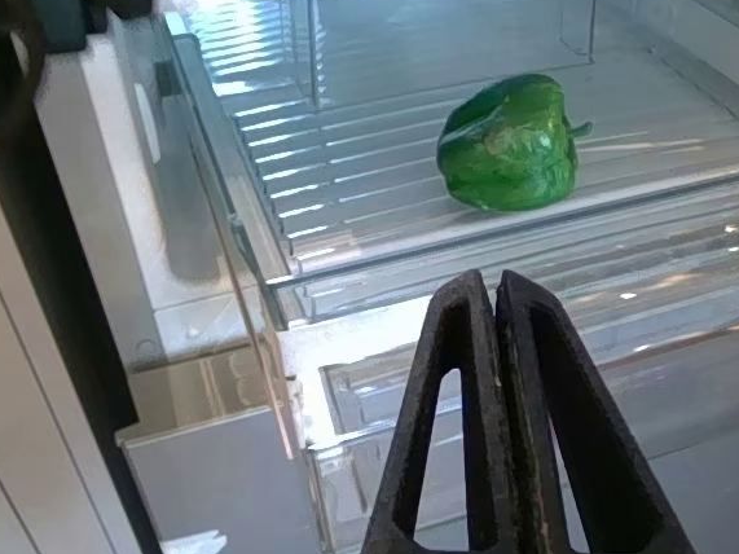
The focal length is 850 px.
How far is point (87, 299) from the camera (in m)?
0.522
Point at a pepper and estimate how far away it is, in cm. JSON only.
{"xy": [507, 162], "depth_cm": 50.9}
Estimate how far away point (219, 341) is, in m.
0.553
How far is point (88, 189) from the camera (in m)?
0.463
